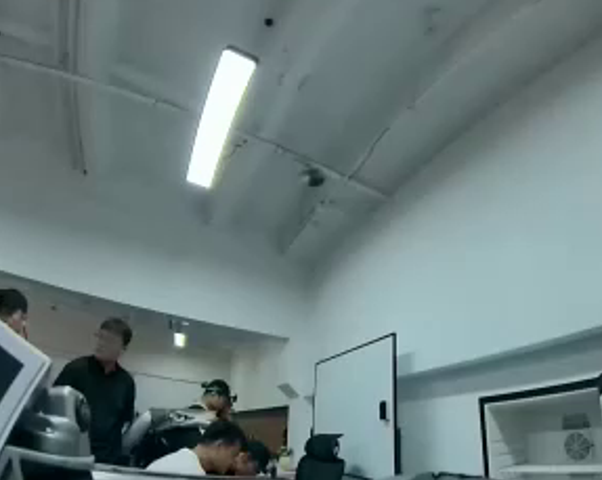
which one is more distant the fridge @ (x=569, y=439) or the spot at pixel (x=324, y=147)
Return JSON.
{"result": "spot at pixel (x=324, y=147)"}

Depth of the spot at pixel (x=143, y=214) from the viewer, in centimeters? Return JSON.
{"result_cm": 371.2}

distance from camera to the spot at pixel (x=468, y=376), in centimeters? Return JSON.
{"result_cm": 142.4}

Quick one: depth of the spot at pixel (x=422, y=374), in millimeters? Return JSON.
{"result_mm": 1689}

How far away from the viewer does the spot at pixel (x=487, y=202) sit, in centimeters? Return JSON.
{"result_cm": 160.1}

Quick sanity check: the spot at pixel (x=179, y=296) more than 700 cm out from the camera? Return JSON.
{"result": false}

